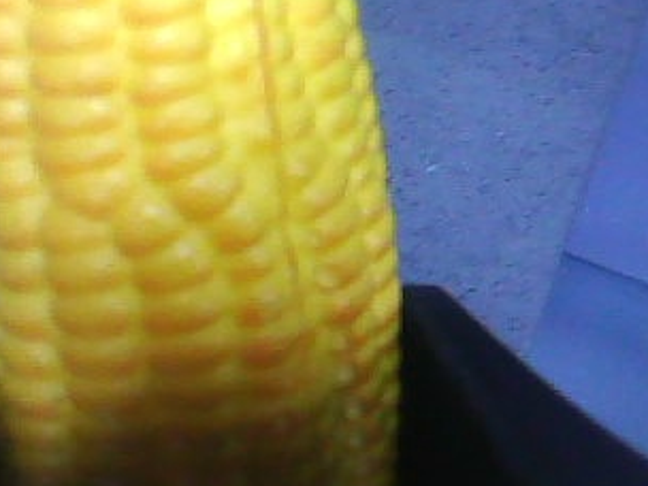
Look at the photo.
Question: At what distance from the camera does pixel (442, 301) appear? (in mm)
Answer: Roughly 116 mm

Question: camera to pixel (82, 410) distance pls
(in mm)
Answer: Roughly 94 mm

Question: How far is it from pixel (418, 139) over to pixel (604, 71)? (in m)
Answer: Roughly 0.101 m

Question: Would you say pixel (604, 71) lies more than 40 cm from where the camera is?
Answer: Yes

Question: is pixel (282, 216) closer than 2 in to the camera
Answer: No

